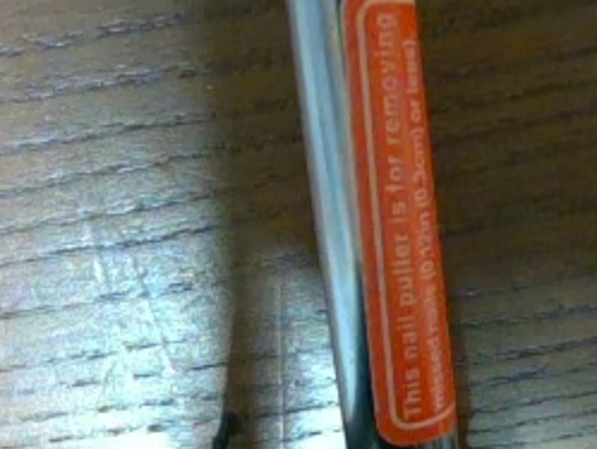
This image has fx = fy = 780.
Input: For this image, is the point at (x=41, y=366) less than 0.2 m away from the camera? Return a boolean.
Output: True
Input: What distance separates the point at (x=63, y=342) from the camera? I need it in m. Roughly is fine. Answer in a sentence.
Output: I'd say 0.10 m.
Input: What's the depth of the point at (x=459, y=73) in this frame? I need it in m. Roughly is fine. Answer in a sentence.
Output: I'd estimate 0.08 m.
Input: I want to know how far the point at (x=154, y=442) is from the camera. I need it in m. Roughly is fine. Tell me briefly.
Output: Estimated at 0.11 m.
